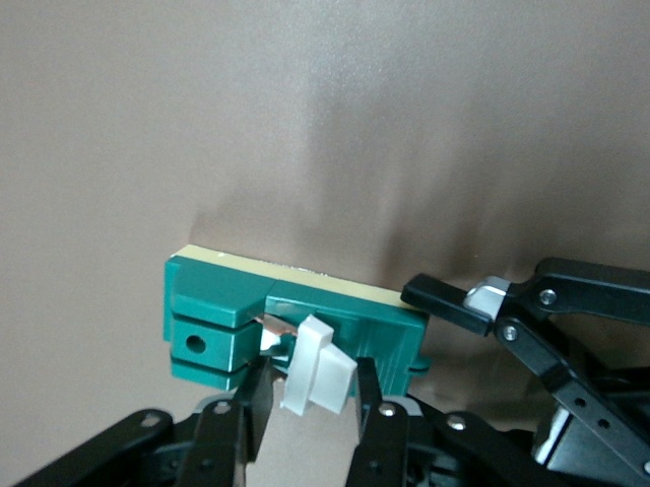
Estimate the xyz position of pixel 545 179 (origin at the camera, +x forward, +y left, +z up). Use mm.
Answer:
(157, -88, 27)

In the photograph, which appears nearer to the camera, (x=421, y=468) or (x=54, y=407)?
(x=421, y=468)

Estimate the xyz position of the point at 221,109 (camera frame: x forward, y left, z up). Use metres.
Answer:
(0.171, 0.046, 0.060)

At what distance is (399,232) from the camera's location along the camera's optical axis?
17.5 centimetres

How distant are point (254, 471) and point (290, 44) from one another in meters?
0.231

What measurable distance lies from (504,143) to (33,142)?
219mm

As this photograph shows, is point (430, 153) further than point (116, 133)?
No

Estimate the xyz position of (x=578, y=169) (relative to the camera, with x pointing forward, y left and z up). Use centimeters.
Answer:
(15.4, -9.9, 3.0)

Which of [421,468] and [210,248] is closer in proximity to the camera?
[421,468]

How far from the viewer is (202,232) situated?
191mm

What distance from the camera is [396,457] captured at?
90 mm

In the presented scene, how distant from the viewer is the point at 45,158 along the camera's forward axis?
193 millimetres

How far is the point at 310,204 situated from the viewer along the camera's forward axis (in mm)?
177

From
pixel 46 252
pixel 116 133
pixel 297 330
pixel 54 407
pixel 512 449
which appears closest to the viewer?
pixel 512 449

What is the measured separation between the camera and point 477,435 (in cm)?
10.3

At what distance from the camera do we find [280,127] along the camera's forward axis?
16.9 centimetres

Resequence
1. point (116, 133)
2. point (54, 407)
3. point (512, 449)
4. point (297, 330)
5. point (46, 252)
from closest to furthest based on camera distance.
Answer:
point (512, 449)
point (297, 330)
point (116, 133)
point (46, 252)
point (54, 407)

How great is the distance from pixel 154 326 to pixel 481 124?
18.9cm

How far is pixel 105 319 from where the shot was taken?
0.216m

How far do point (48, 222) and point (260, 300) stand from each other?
13.2cm

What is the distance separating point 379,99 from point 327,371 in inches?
4.30

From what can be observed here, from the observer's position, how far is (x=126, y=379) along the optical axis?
22.7 cm
